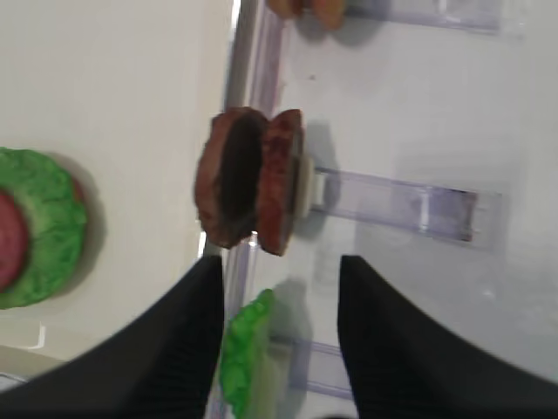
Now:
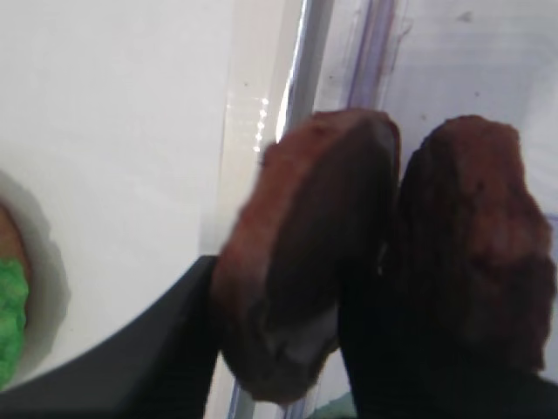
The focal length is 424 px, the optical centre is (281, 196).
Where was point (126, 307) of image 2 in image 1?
[139, 238]
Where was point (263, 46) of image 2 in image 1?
[215, 94]
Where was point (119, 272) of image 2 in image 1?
[136, 217]
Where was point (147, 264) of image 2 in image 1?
[152, 211]
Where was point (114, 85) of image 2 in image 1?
[140, 115]
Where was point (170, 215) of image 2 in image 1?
[166, 182]
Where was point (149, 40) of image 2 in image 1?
[159, 93]
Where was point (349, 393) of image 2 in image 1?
[266, 288]
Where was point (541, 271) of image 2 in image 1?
[283, 141]
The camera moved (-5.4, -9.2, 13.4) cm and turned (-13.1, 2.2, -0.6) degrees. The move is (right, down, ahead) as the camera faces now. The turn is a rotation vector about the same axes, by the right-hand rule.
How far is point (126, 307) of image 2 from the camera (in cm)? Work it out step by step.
Match in image 1: (139, 238)
Lens distortion: small
Without the rotation = (139, 238) rotated by (13.1, -2.2, 0.6) degrees = (120, 139)
Parallax in y = 139 - 307 = -168 px
Pixels from centre = 139 - 196 = -57 px
Depth = (focal length × move down - pixels from centre × move ahead) / parallax = (424 × (-9.2) - (-57) × 13.4) / (-168) = (-3900.8 - (-763.8)) / (-168) = -3137 / (-168) = 18.7 cm
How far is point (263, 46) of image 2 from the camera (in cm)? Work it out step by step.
Match in image 1: (215, 94)
Lens distortion: small
Without the rotation = (215, 94) rotated by (13.1, -2.2, 0.6) degrees = (193, -19)
Parallax in x = 193 - 263 = -70 px
Pixels from centre = 193 - 281 = -88 px
Depth = (focal length × move right - pixels from centre × move ahead) / parallax = (424 × (-5.4) - (-88) × 13.4) / (-70) = (-2289.6 - (-1179.2)) / (-70) = -1110.4 / (-70) = 15.9 cm
